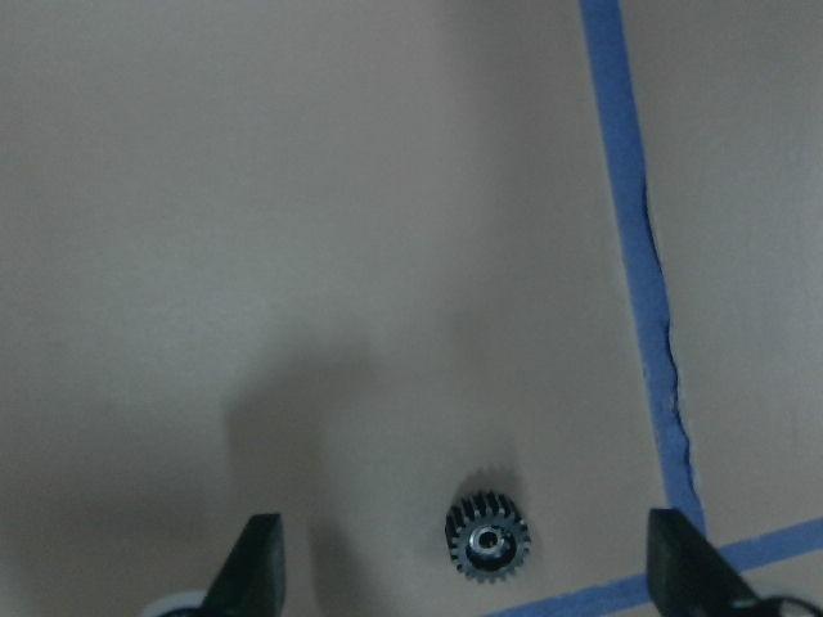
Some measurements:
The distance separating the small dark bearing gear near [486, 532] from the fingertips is 0.7 cm.
